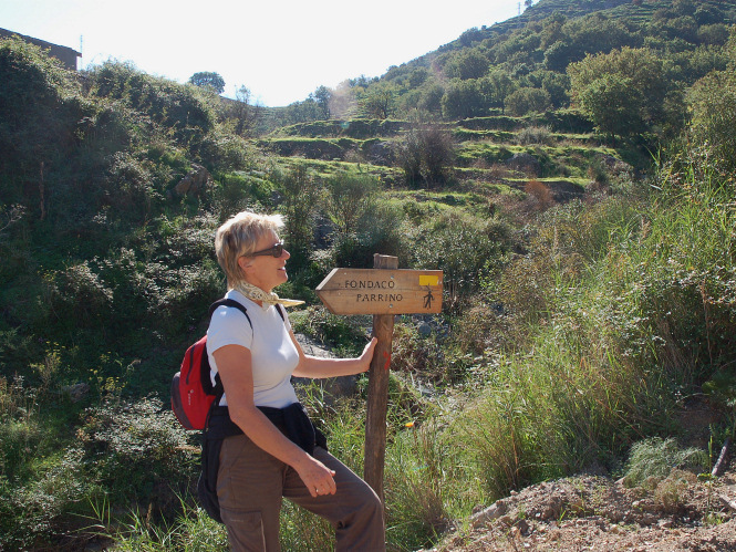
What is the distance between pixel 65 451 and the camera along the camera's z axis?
634 cm

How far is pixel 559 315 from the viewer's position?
14.2 feet

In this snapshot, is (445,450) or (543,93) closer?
(445,450)

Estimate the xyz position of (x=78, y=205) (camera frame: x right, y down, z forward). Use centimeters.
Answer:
(-565, -138, 1059)

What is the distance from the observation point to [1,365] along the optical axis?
7.40m

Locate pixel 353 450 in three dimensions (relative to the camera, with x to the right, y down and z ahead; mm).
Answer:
(-86, 1064, 3267)

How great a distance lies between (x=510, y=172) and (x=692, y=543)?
19661mm

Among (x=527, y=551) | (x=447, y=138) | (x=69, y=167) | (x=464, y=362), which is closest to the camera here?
(x=527, y=551)

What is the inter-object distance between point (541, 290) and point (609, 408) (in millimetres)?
2666

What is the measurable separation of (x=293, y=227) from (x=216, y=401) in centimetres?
973

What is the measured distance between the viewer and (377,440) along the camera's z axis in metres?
2.68

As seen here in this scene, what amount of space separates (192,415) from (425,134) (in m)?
17.8

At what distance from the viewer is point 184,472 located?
6.17m

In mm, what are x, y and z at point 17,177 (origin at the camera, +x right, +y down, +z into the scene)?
(-6899, -1939, 10724)

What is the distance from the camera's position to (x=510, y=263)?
8.30 m

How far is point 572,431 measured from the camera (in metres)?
3.30

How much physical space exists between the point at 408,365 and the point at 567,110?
109ft

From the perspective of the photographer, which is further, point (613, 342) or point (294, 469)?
point (613, 342)

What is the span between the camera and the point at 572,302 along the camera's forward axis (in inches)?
173

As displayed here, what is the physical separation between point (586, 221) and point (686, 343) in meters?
4.03

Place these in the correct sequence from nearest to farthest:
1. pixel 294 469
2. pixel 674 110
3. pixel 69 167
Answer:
1. pixel 294 469
2. pixel 69 167
3. pixel 674 110

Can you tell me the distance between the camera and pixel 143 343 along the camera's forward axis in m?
8.56

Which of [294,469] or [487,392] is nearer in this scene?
[294,469]
